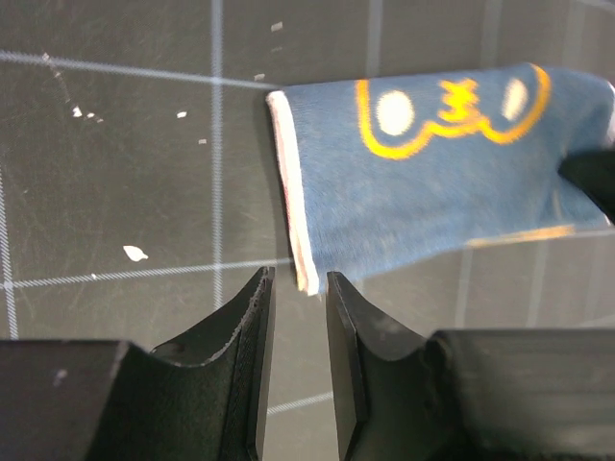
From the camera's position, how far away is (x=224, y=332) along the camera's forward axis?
8.5 cm

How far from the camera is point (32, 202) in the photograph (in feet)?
0.602

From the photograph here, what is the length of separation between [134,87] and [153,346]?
14.5 centimetres

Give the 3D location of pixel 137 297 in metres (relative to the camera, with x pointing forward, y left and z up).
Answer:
(0.212, 0.097, -0.037)

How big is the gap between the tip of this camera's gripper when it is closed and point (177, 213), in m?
0.101

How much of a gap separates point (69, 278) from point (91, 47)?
0.117m

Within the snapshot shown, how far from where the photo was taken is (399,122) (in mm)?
251

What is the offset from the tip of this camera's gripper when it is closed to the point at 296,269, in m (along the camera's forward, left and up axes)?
(0.100, 0.005, -0.006)

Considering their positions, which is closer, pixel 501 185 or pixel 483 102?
pixel 483 102

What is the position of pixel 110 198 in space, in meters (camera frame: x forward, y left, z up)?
(0.198, 0.105, 0.018)

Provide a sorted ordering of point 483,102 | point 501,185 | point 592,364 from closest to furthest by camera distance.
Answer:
point 592,364 → point 483,102 → point 501,185

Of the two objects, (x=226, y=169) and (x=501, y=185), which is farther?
(x=501, y=185)

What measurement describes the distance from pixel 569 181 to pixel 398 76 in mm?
159

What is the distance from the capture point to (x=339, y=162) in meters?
0.242

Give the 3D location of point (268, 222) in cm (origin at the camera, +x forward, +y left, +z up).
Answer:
(23.9, 2.5, 0.6)

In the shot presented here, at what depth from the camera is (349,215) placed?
0.824ft

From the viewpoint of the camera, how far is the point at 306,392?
0.274 meters

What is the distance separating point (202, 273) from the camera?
226mm

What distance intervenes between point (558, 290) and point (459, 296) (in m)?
0.147

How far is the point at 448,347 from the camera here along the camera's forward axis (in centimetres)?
3.5

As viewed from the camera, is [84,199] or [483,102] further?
[483,102]

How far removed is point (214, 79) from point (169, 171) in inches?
2.27

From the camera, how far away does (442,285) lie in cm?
31.6

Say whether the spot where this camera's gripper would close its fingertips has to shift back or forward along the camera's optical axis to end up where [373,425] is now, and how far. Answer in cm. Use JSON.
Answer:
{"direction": "back", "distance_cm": 8.4}

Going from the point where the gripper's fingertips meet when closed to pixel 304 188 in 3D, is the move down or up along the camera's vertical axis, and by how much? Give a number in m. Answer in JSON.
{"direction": "up", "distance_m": 0.045}

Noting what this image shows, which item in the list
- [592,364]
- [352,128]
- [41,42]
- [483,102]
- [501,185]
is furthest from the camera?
[501,185]

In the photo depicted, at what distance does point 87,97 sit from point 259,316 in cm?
15.6
